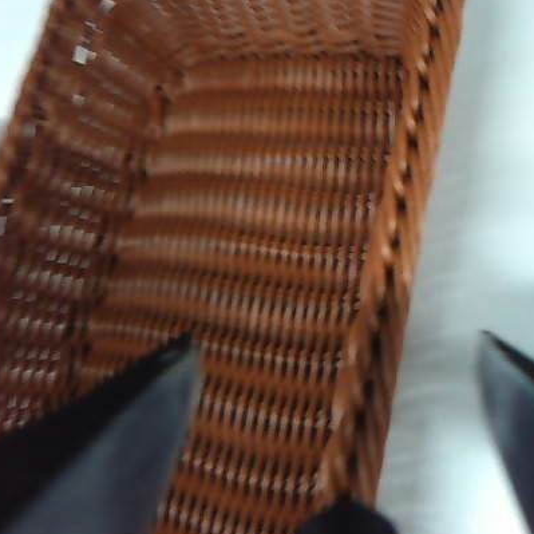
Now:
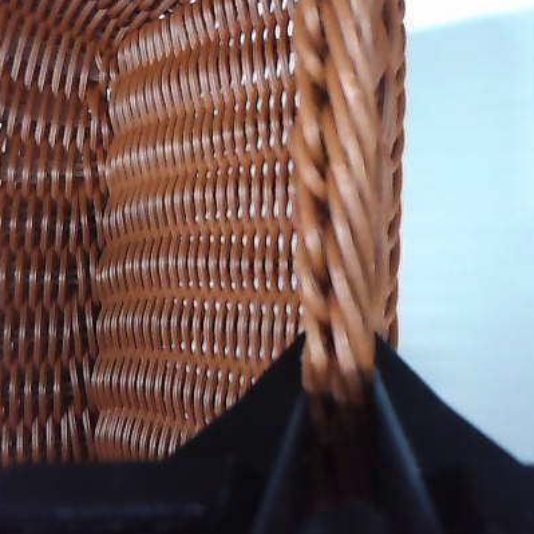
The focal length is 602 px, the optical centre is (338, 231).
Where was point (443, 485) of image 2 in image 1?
on the gripper
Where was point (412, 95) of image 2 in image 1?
out of view
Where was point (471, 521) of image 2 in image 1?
on the gripper
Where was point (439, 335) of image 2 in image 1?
hidden
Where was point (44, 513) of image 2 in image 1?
on the gripper
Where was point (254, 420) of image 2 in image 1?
on the gripper
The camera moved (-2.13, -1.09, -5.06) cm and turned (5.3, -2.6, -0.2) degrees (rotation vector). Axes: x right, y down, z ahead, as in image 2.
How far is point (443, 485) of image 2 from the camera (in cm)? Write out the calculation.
In image 1: it moves with the camera, so can't triangulate
Depth: about 7.1 cm
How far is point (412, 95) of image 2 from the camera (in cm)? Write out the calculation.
In image 1: out of view, so can't triangulate
Depth: about 35.9 cm
